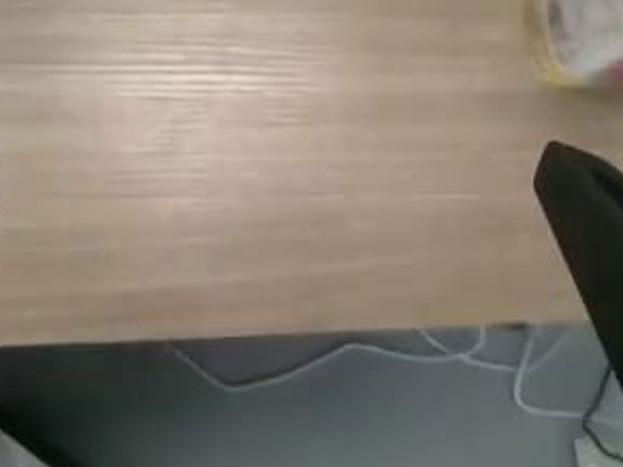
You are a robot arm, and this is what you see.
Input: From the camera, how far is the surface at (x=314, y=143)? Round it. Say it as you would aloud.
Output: fourteen inches
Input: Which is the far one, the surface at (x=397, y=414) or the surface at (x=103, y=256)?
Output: the surface at (x=397, y=414)
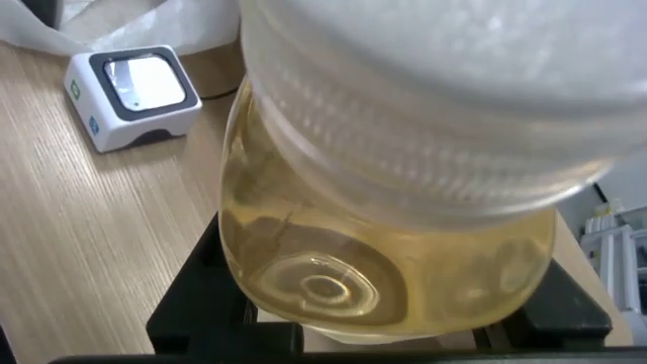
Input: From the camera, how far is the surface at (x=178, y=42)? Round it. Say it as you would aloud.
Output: seventeen inches
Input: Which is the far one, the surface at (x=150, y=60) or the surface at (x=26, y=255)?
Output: the surface at (x=150, y=60)
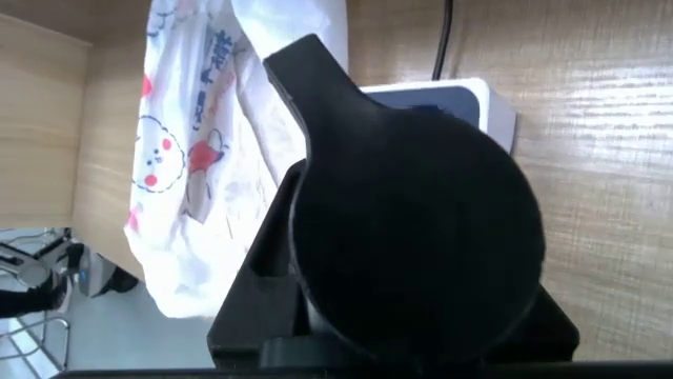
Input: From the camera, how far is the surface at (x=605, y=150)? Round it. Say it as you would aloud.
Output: seven inches
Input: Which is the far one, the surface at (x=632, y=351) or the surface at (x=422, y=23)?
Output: the surface at (x=422, y=23)
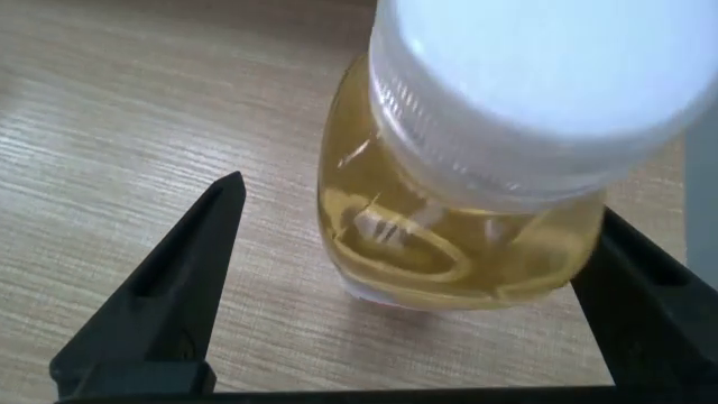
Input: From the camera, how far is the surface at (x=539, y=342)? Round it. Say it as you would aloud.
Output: eight inches
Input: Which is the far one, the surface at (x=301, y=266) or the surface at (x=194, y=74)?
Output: the surface at (x=194, y=74)
